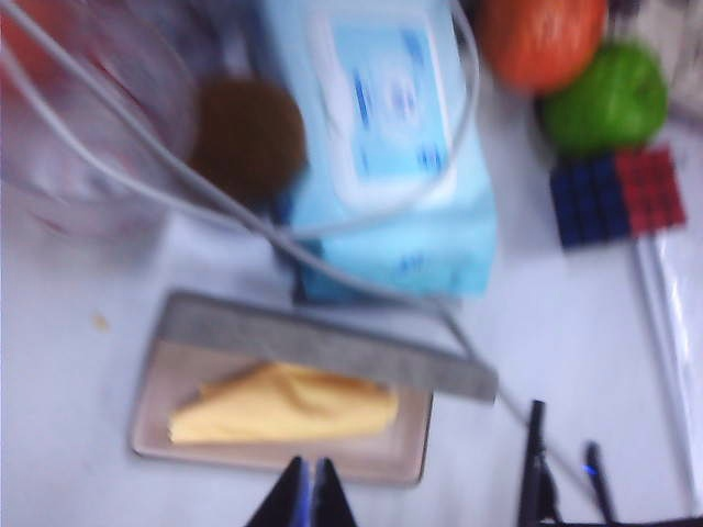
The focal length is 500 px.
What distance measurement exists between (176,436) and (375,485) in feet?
0.386

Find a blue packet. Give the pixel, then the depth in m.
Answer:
(385, 142), 0.279 m

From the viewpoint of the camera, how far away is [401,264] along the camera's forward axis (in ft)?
0.912

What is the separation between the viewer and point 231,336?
196 millimetres

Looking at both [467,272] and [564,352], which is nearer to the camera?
[467,272]

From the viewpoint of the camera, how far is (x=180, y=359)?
265mm

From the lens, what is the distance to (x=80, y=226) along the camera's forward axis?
0.705 ft

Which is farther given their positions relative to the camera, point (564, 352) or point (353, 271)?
point (564, 352)

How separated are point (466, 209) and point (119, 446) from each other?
225 millimetres

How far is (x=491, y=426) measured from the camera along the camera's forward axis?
1.078 feet

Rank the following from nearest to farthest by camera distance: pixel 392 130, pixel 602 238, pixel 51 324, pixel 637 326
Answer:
pixel 51 324 < pixel 392 130 < pixel 602 238 < pixel 637 326

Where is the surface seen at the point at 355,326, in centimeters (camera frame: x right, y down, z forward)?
(-0.3, 3.8, 30.4)

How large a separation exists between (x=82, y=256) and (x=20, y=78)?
0.357 ft

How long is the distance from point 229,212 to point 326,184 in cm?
7.0

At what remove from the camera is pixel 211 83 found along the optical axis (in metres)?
0.227

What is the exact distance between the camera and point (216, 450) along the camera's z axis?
26.4cm

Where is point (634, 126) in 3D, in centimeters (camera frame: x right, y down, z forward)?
(18.0, -9.1, 33.1)

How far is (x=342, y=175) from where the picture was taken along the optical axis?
26.9cm

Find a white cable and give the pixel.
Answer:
[230,201]
